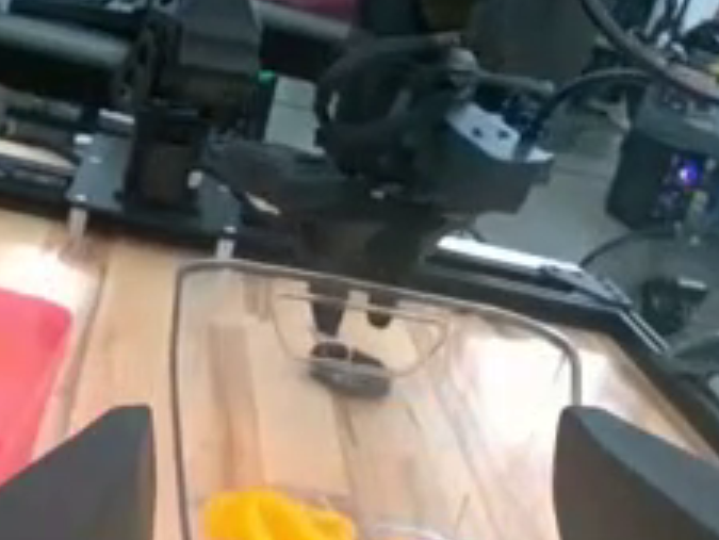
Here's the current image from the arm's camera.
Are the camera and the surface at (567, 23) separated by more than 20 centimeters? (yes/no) Yes
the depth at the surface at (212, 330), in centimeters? 60.4
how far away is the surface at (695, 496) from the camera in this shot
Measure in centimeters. 8.5
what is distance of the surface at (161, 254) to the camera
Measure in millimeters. 718
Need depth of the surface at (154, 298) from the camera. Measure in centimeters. 64.4
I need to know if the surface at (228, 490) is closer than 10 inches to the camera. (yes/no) No
